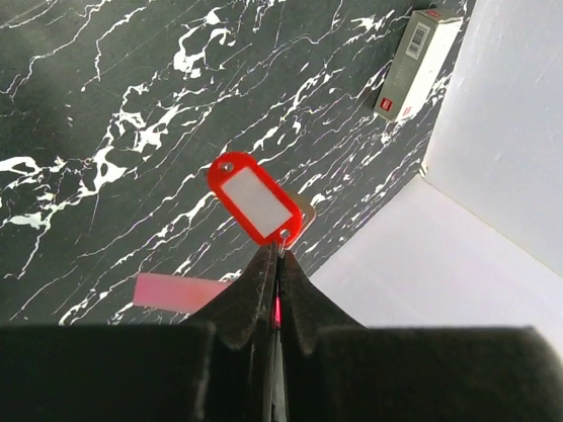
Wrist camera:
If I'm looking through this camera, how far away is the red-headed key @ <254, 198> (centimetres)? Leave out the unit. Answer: 15.9
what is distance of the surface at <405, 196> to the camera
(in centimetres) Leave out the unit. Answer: 82.7
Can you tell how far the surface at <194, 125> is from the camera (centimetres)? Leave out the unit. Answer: 27.4
